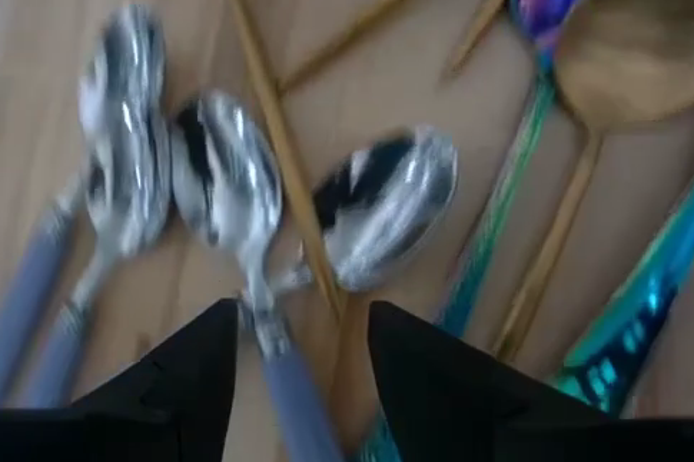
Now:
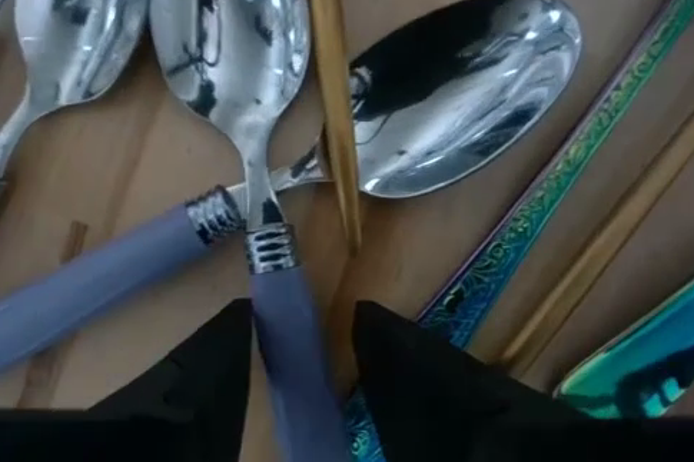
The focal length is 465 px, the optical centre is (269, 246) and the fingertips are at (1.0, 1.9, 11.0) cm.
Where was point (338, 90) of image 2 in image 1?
[307, 219]
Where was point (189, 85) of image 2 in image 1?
[203, 230]
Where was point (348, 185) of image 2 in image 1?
[326, 279]
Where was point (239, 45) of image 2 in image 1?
[232, 200]
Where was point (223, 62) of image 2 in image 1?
[225, 214]
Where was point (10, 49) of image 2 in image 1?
[86, 227]
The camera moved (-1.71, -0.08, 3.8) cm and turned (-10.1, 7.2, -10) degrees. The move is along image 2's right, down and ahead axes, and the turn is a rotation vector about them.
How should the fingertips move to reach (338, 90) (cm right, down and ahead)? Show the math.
Match in image 1: (307, 219)
Lens distortion: small
Without the rotation = (307, 219) rotated by (10.1, -7.2, 10) degrees = (260, 138)
Parallax in x = 260 - 338 = -78 px
Pixels from centre = 260 - 269 = -9 px
Depth = (focal length * move right - pixels from centre * move ahead) / parallax = (465 * (-1.71) - (-9) * 3.8) / (-78) = (-795.15 - (-34.2)) / (-78) = -760.95 / (-78) = 9.8 cm
Right of the camera = (x - centre x) * depth / focal length = (338 - 269) * 9.8 / 465 = 1.5 cm
Down from the camera = (y - centre y) * depth / focal length = (90 - 246) * 9.8 / 465 = -3.3 cm
From the fingertips = (right, down, depth) - fingertips = (1.5, -3.3, 9.8) - (1.0, 1.9, 11.0) = (0.5, -5.2, -1.2) cm
Between the fingers? no
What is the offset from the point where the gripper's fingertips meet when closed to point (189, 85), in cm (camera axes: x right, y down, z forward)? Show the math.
Match in image 1: (203, 230)
Lens distortion: small
Without the rotation = (203, 230) rotated by (10.1, -7.2, 10) degrees = (151, 128)
Parallax in y = 128 - 85 = 43 px
Pixels from centre = 128 - 246 = -118 px
Depth = (focal length * move down - pixels from centre * move ahead) / parallax = (465 * (-0.08) - (-118) * 3.8) / 43 = (-37.2 - (-448.4)) / 43 = 411.2 / 43 = 9.6 cm
Right of the camera = (x - centre x) * depth / focal length = (189 - 269) * 9.6 / 465 = -1.7 cm
Down from the camera = (y - centre y) * depth / focal length = (85 - 246) * 9.6 / 465 = -3.3 cm
From the fingertips = (right, down, depth) - fingertips = (-1.7, -3.3, 9.6) - (1.0, 1.9, 11.0) = (-2.7, -5.2, -1.4) cm
Between the fingers? no
